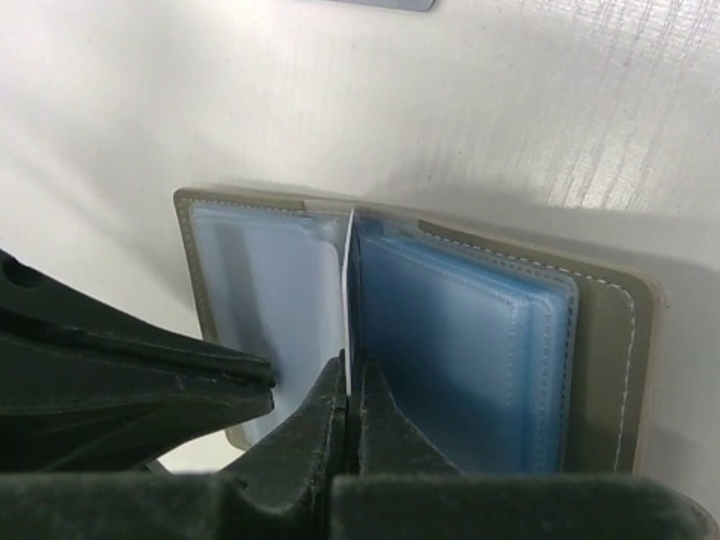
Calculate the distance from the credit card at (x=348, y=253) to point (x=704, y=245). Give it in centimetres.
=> 7.3
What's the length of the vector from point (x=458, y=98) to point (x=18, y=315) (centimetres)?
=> 11.1
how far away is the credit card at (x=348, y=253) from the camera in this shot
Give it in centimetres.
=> 13.9
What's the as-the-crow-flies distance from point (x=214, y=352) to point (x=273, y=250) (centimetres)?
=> 3.5
